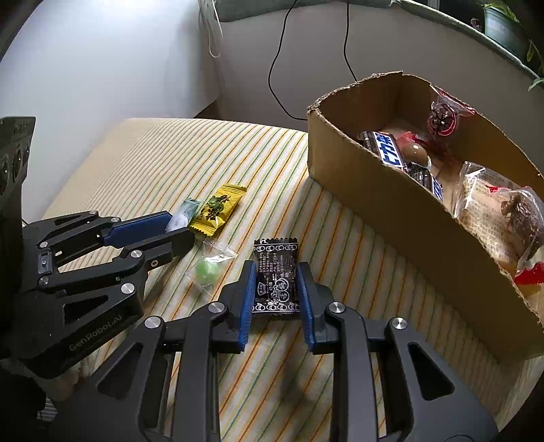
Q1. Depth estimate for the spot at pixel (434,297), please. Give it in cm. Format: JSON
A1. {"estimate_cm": 10.0}

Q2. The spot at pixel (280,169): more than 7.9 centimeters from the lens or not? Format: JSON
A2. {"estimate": true}

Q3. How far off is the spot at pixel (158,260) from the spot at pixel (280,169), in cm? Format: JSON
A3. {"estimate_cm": 11.8}

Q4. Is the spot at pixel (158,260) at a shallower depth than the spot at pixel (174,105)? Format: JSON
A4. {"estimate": true}

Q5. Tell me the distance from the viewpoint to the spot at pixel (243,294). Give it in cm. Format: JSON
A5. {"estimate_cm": 8.4}

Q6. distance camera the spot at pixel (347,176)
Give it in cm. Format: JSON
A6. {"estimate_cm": 11.9}

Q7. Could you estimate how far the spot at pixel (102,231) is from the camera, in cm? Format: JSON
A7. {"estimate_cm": 11.0}

